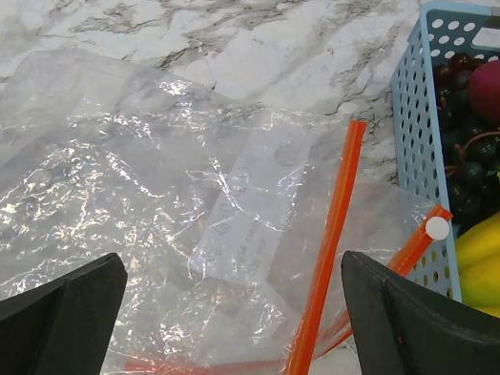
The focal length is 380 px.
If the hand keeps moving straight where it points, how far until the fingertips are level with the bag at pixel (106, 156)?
7.0 inches
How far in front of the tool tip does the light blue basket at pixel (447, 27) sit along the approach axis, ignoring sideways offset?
10.2 inches
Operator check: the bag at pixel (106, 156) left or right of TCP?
left
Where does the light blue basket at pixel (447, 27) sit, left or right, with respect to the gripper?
right
